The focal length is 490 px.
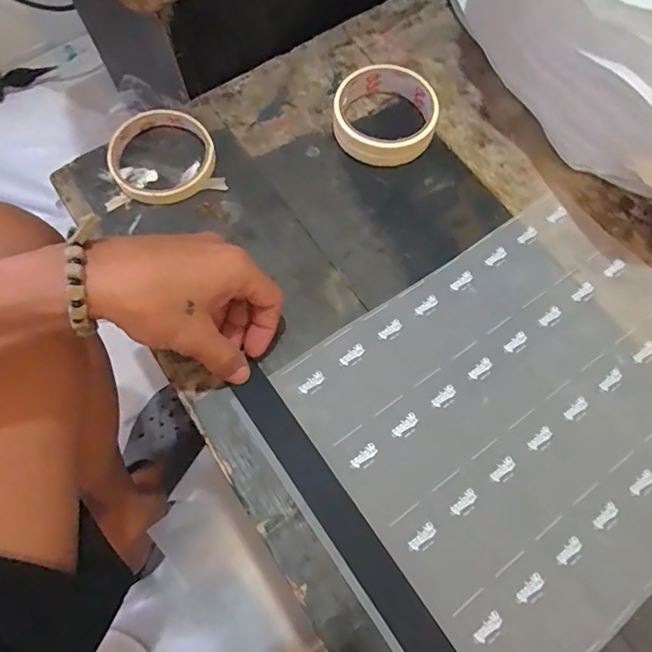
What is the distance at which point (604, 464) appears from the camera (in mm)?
336

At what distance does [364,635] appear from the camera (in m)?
0.292

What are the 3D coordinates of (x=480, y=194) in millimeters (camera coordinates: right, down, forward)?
(132, -112, 414)

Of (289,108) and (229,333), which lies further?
(289,108)

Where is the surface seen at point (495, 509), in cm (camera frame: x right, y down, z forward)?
(11.3, 12.2, 32.4)

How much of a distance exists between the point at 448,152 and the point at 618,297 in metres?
0.183

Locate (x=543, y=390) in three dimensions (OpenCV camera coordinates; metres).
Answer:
(0.158, 0.047, 0.354)

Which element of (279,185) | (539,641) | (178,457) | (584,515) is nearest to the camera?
(539,641)

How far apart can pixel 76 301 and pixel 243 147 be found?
23.6cm

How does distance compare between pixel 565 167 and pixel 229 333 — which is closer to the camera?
pixel 229 333

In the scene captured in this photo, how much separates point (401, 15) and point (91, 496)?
573mm

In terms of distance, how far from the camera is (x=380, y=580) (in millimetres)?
305

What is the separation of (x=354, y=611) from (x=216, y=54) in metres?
0.640

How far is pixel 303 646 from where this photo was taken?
2.034 feet

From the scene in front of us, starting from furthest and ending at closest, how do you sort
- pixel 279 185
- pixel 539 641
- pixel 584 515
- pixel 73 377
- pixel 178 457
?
pixel 178 457
pixel 279 185
pixel 73 377
pixel 584 515
pixel 539 641

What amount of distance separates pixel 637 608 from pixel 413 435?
171 mm

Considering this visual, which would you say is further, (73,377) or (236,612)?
(236,612)

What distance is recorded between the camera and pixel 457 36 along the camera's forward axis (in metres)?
0.469

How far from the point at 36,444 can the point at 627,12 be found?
0.492 metres

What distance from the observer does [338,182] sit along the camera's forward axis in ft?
1.363

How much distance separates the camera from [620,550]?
31.6 centimetres

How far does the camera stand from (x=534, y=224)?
15.92 inches

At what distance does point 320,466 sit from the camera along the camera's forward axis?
0.332 metres
